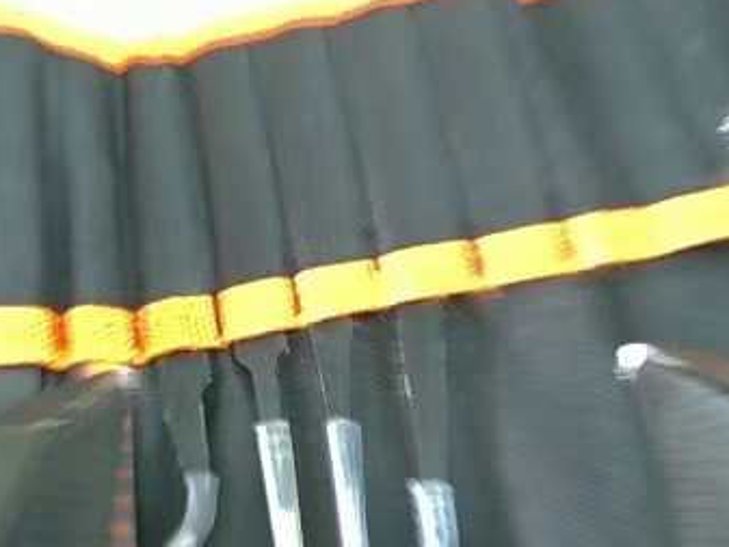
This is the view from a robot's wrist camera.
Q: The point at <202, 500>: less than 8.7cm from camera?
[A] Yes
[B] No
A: B
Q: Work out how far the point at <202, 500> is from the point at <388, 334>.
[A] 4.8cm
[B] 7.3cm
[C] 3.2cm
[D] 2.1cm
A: A
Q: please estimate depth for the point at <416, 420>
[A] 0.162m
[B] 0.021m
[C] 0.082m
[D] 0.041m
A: A
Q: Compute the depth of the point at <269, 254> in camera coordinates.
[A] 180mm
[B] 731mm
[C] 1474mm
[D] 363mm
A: A
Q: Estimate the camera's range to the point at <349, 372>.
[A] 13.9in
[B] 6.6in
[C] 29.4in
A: B
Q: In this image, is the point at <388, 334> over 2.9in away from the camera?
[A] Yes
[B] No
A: A
